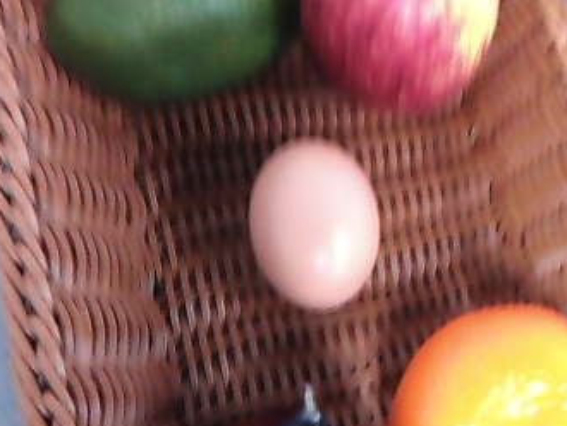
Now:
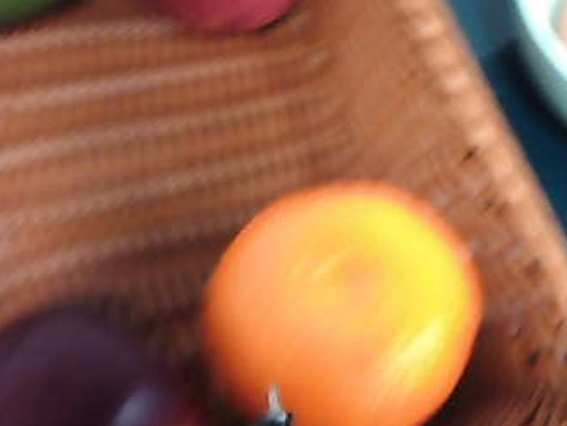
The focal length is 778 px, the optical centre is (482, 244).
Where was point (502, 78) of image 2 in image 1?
out of view
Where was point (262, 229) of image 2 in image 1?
[452, 353]
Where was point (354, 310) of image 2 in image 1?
out of view
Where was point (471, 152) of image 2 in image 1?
out of view
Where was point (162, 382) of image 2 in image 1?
out of view
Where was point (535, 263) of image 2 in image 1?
out of view
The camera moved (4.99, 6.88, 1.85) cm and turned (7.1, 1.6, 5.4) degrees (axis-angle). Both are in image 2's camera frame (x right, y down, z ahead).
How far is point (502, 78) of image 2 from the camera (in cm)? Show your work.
In image 1: out of view, so can't triangulate
Depth ~ 33.2 cm
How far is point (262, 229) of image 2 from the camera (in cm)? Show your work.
In image 1: (452, 353)
Lens distortion: small
Without the rotation = (452, 353) rotated by (-7.1, -1.6, -5.4) degrees = (444, 457)
Disparity in y = 457 - 229 = 228 px
Pixels from centre = 457 - 244 = 213 px
Depth = (focal length * move down - pixels from centre * move ahead) / disparity = (778 * 6.88 - 213 * 1.85) / 228 = (5352.64 - 394.05) / 228 = 4958.59 / 228 = 21.7 cm
